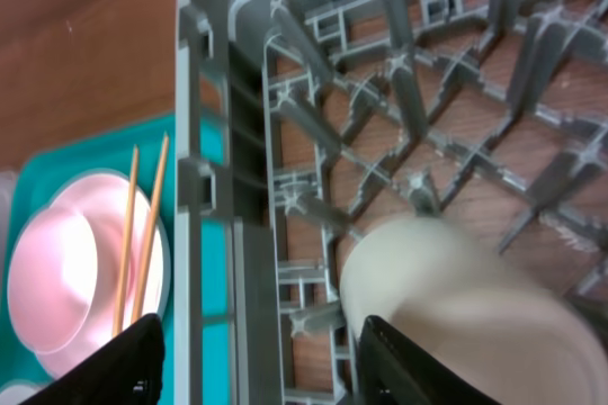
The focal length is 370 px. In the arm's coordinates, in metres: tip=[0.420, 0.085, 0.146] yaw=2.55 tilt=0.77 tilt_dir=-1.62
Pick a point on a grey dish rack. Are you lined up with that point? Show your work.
Grey dish rack: at (237, 34)
Going straight down, the gripper lands at: (341, 312)
Error right in the picture ≈ -0.069 m
Error up in the picture ≈ 0.178 m
Picture right, in the arm's axes = (cos(yaw), sin(yaw)) = (cos(2.55), sin(2.55)) = (-0.830, 0.558)
Picture up, in the arm's axes = (-sin(yaw), cos(yaw)) = (-0.558, -0.830)
Move = error right × picture right + error up × picture up = -0.069 × (-0.830, 0.558) + 0.178 × (-0.558, -0.830) = (-0.042, -0.186) m
Goal = tip + move = (0.420, 0.085) + (-0.042, -0.186) = (0.378, -0.101) m
Distance to move = √((-0.042)² + (-0.186)²) = 0.191 m
Lined up (within 0.02 m)? 0.191 ≥ 0.02, so no
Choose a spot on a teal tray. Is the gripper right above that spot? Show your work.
Teal tray: at (101, 152)
Going straight down, the gripper lands at: (341, 312)
Error right in the picture ≈ -0.258 m
Error up in the picture ≈ 0.141 m
Picture right, in the arm's axes = (cos(yaw), sin(yaw)) = (cos(2.55), sin(2.55)) = (-0.830, 0.558)
Picture up, in the arm's axes = (-sin(yaw), cos(yaw)) = (-0.558, -0.830)
Move = error right × picture right + error up × picture up = -0.258 × (-0.830, 0.558) + 0.141 × (-0.558, -0.830) = (0.135, -0.261) m
Goal = tip + move = (0.420, 0.085) + (0.135, -0.261) = (0.555, -0.176) m
Distance to move = √(0.135² + (-0.261)²) = 0.294 m
Lined up (within 0.02 m)? 0.294 ≥ 0.02, so no
